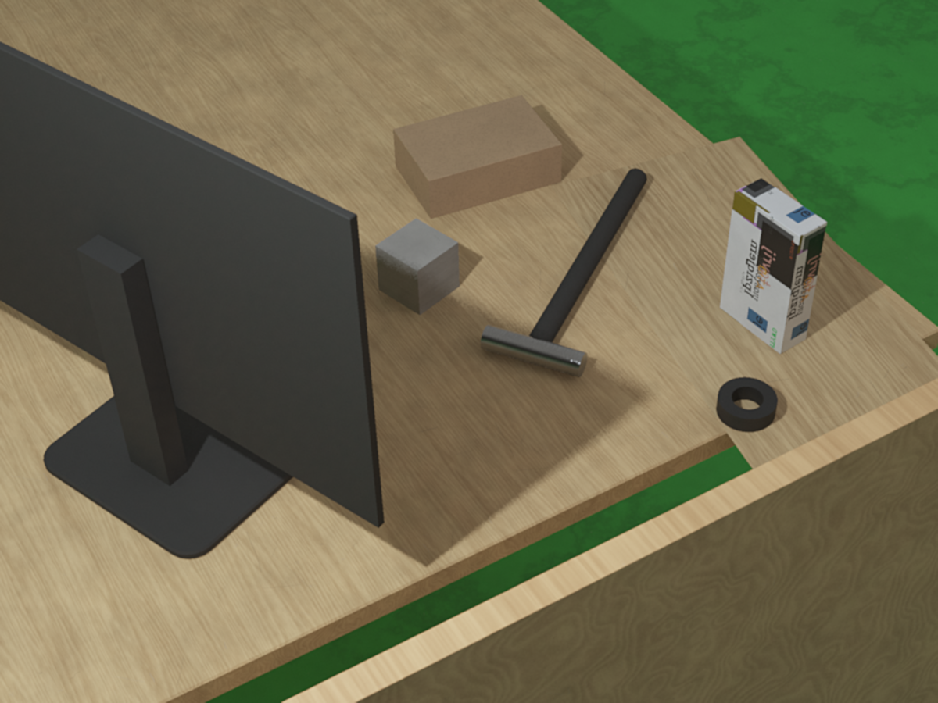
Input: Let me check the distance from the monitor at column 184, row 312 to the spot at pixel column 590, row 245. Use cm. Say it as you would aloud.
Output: Fifty-five centimetres
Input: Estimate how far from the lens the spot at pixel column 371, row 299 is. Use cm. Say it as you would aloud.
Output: One hundred sixty-nine centimetres
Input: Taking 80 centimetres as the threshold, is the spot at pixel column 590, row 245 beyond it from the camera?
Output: Yes
